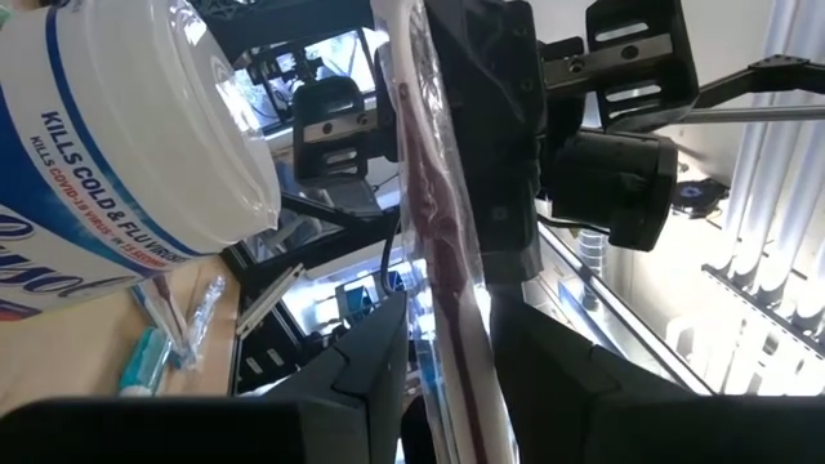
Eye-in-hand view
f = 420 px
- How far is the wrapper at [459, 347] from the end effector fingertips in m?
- 0.012m
